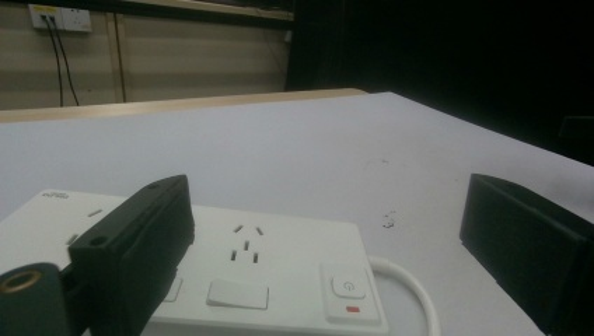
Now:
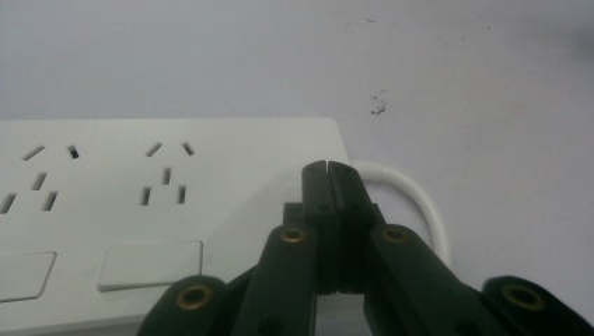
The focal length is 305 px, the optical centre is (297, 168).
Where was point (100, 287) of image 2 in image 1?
[208, 302]
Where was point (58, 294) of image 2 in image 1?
[184, 302]
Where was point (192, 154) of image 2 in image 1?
[262, 235]
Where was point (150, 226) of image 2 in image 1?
[236, 273]
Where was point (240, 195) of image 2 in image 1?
[292, 263]
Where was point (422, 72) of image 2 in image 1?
[423, 201]
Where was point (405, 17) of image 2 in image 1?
[412, 161]
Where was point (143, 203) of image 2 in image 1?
[232, 259]
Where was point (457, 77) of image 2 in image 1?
[451, 208]
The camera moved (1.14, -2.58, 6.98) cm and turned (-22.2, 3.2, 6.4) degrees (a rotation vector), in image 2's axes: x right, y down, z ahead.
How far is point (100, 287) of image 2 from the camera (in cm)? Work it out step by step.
Same point in image 1: (208, 302)
Lens distortion: small
Corrected for the turn = (208, 302) rotated by (22.2, -3.2, -6.4) degrees = (206, 186)
Disparity in x = 206 - 100 = 106 px
Pixels from centre = 206 - 297 = -91 px
Depth = (focal length * move right - pixels from centre * move ahead) / disparity = (305 * 1.14 - (-91) * 6.98) / 106 = (347.7 - (-635.18)) / 106 = 982.88 / 106 = 9.3 cm
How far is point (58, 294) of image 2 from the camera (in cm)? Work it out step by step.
Same point in image 1: (184, 302)
Lens distortion: small
Corrected for the turn = (184, 302) rotated by (22.2, -3.2, -6.4) degrees = (184, 189)
Disparity in x = 184 - 58 = 126 px
Pixels from centre = 184 - 297 = -113 px
Depth = (focal length * move right - pixels from centre * move ahead) / disparity = (305 * 1.14 - (-113) * 6.98) / 126 = (347.7 - (-788.74)) / 126 = 1136.44 / 126 = 9.0 cm
